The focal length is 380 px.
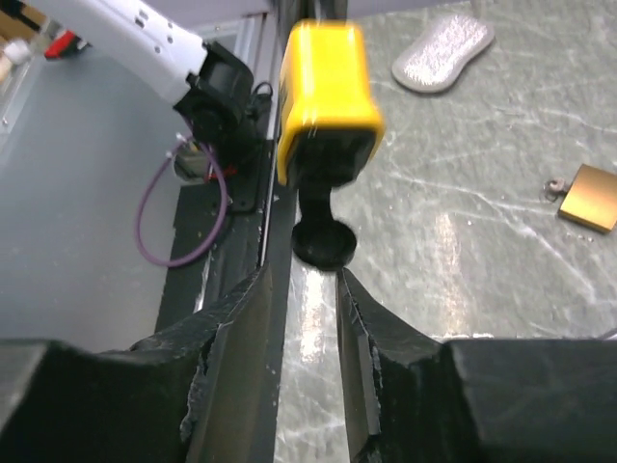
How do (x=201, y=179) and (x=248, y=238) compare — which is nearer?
(x=248, y=238)

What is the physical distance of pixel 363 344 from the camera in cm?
7.5

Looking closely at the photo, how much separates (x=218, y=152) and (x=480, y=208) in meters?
0.328

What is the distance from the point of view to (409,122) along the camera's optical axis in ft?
1.649

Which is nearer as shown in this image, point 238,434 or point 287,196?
point 238,434

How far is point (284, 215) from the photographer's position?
19.16 inches

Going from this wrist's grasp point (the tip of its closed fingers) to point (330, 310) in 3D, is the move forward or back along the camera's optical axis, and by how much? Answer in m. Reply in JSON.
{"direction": "forward", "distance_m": 0.267}

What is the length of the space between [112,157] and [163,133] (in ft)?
0.292

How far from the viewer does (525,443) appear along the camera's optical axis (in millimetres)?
29

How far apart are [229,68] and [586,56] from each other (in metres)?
0.456

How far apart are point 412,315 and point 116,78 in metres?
0.646

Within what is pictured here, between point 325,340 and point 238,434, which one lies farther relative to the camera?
point 325,340

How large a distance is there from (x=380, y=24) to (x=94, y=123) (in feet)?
1.628

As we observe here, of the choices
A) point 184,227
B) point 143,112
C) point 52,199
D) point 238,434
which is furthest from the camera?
point 143,112

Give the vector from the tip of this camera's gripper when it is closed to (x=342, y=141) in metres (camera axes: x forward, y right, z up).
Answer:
(-0.045, 0.013, 0.043)

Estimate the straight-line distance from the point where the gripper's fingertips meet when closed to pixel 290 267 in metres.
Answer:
0.303

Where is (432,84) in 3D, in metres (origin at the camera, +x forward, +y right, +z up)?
(0.505, 0.156, 0.194)

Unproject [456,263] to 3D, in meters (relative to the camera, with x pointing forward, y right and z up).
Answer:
(0.409, 0.152, -0.037)

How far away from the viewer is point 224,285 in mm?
454

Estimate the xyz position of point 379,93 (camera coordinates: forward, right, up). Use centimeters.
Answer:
(53.5, 9.0, 19.3)

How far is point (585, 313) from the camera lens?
1.189ft

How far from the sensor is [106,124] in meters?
0.624

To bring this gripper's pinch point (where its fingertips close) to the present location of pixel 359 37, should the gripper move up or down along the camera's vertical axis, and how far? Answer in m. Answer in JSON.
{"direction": "up", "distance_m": 0.075}

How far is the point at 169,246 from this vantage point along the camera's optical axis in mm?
492

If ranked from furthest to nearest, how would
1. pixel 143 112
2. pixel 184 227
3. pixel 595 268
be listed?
1. pixel 143 112
2. pixel 184 227
3. pixel 595 268

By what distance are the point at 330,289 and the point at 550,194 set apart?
0.881 feet

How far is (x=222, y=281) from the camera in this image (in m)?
0.456
